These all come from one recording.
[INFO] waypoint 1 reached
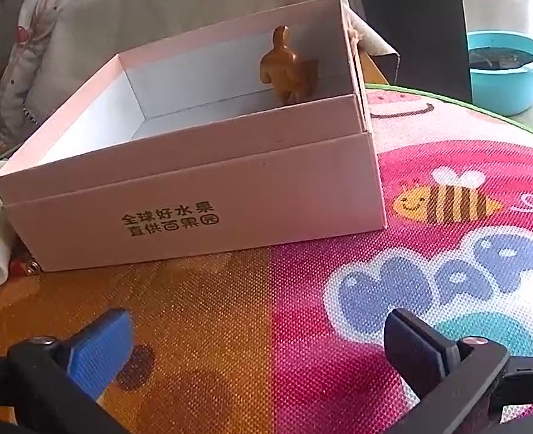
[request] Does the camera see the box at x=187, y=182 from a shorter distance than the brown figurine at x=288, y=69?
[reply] yes
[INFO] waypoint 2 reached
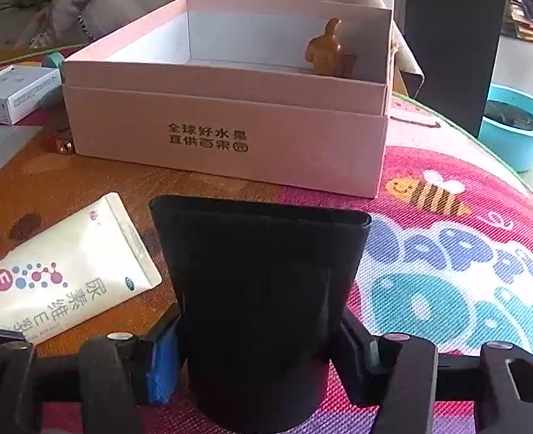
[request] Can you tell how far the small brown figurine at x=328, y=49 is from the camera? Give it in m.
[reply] 0.361 metres
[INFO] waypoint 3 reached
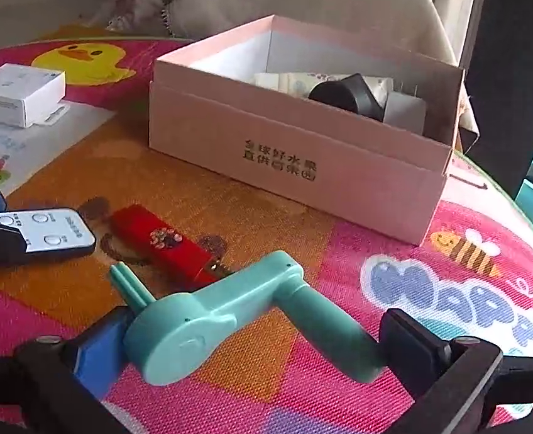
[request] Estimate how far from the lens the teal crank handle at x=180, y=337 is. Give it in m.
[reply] 0.118 metres
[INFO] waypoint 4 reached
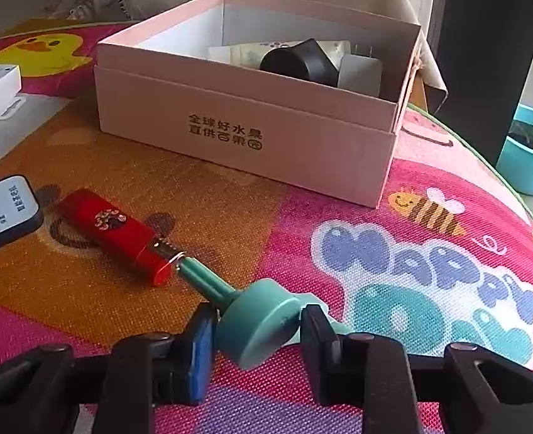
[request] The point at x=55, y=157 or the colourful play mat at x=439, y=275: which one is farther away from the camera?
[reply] the point at x=55, y=157
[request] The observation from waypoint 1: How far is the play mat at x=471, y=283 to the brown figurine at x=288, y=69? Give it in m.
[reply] 0.205 metres
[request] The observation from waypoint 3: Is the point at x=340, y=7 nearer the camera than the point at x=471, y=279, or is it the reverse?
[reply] the point at x=471, y=279
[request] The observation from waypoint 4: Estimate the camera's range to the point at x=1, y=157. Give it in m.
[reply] 0.288 metres
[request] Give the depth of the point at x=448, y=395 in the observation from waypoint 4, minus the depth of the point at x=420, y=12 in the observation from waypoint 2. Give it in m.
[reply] -0.833 metres
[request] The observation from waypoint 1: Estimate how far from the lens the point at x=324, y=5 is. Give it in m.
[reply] 0.328 metres
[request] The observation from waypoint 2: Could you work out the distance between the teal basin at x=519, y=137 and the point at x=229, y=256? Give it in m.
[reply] 1.354 metres
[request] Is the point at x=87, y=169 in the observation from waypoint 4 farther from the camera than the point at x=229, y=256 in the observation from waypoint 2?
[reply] yes
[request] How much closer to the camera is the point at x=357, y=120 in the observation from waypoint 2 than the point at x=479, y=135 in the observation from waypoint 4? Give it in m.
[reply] 0.853 metres
